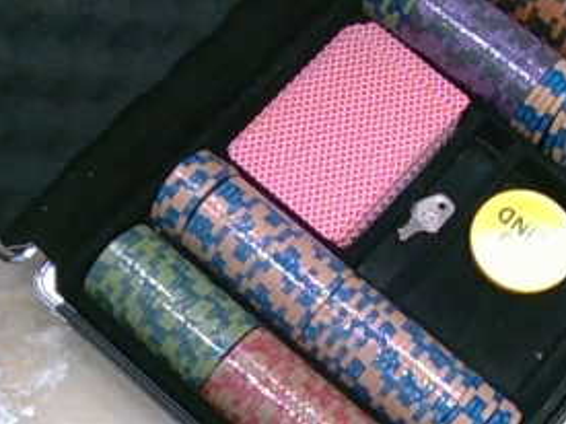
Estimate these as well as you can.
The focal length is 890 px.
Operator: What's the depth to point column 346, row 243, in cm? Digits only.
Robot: 40
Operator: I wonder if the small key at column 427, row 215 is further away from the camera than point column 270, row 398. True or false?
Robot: True.
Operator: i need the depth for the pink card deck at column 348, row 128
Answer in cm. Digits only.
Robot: 41
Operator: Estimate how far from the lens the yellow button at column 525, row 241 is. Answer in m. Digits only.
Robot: 0.41
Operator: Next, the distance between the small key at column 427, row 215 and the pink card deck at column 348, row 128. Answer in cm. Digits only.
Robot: 5
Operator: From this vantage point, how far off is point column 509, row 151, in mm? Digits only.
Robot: 415
